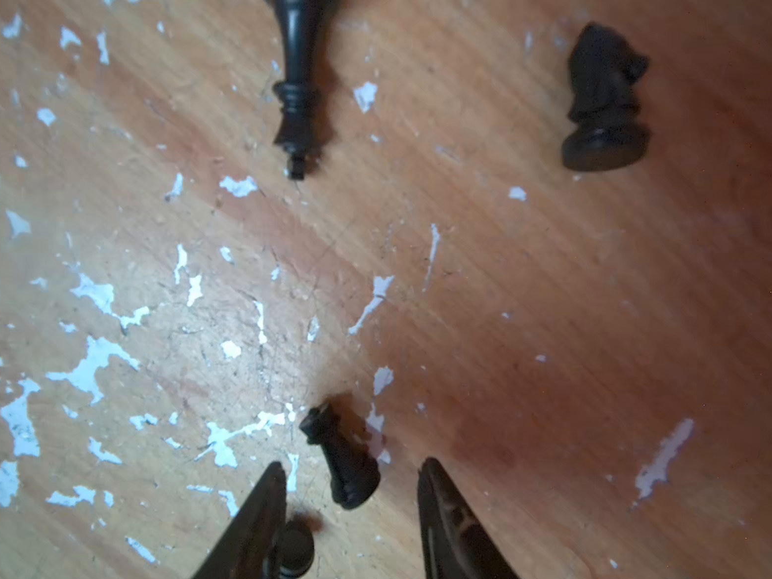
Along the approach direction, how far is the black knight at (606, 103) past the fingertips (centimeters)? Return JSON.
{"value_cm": 2.8}

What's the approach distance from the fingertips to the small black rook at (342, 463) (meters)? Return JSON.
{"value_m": 0.008}

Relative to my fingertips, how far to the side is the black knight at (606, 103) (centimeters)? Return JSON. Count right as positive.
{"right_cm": 6.0}

